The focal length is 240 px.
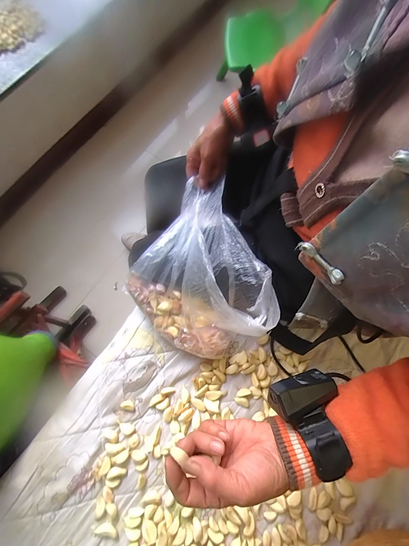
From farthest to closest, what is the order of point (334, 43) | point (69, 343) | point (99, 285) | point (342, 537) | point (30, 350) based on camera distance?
point (99, 285) → point (69, 343) → point (30, 350) → point (342, 537) → point (334, 43)

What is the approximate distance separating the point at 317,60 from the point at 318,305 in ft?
0.846

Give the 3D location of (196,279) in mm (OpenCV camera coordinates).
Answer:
(-13, 9, 354)

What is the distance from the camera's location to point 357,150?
0.611ft

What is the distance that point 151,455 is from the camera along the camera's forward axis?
1.303 ft

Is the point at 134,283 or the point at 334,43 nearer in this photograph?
the point at 334,43

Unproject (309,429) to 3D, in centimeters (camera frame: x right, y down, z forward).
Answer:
(10.7, 15.9, 24.3)

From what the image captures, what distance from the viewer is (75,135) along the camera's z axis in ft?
3.752

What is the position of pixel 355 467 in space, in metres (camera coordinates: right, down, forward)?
(0.141, 0.181, 0.222)

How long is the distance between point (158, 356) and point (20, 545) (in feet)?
1.124

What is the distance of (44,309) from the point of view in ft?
2.003

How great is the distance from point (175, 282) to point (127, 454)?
0.296 m

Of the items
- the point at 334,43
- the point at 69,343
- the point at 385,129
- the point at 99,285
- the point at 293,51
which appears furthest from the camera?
the point at 99,285

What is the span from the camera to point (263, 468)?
217 millimetres

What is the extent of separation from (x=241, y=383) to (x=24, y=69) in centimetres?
121.5

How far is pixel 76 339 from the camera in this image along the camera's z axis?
85.8 centimetres

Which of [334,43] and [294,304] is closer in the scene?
[334,43]

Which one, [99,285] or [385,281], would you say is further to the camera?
[99,285]

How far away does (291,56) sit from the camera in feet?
1.097

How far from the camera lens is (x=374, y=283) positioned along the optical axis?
0.175 metres

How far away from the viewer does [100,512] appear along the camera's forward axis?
1.260 ft

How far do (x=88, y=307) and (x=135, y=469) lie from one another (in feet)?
2.092

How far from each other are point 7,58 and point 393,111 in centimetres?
121.0
